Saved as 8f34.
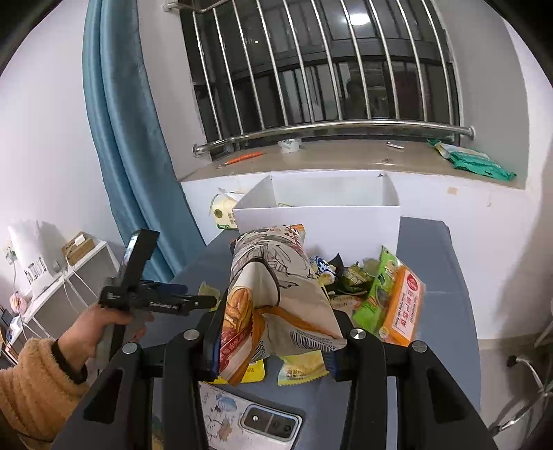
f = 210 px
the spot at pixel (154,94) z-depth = 60.4 cm
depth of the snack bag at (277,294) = 8.7 cm
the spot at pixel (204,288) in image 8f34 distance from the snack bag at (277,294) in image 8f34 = 29.4 cm
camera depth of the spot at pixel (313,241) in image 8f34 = 35.3 cm
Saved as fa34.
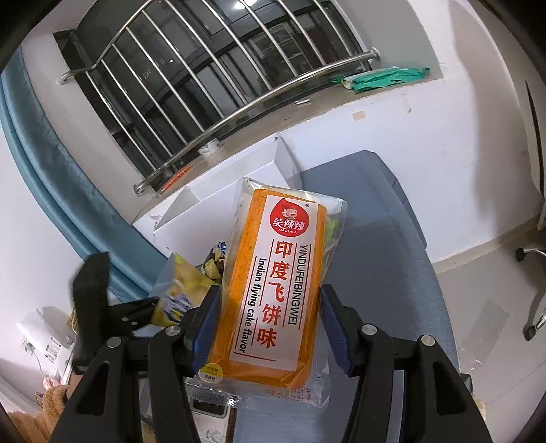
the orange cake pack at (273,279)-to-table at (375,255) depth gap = 11.9 cm
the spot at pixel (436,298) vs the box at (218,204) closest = The spot at pixel (436,298)
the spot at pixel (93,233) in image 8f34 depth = 75.2 cm
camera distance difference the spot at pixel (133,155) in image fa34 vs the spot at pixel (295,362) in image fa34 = 80.0 cm
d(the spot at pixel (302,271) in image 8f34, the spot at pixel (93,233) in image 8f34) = 110.0 cm
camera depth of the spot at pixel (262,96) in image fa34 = 73.9 cm
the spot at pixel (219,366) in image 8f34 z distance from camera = 6.5 cm
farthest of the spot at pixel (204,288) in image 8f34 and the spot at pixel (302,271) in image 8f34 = The spot at pixel (204,288) in image 8f34
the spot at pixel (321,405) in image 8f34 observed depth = 17.8 cm
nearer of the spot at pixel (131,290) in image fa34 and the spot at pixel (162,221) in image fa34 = The spot at pixel (162,221) in image fa34
